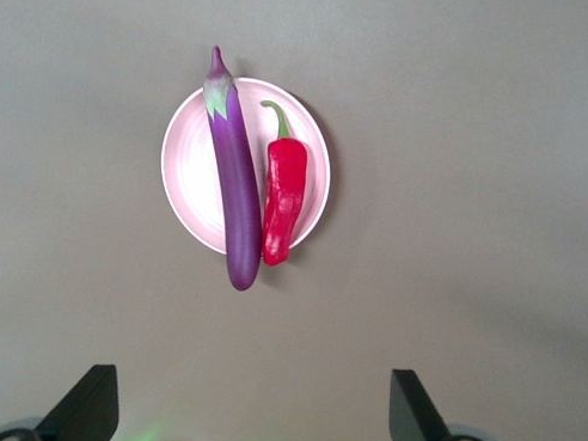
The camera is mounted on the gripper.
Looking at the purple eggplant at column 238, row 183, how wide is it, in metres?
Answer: 0.036
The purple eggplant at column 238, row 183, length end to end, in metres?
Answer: 0.248
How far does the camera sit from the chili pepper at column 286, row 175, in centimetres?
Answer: 47.3
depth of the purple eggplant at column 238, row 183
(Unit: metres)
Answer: 0.481
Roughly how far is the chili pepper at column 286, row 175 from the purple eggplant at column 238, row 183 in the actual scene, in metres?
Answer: 0.051
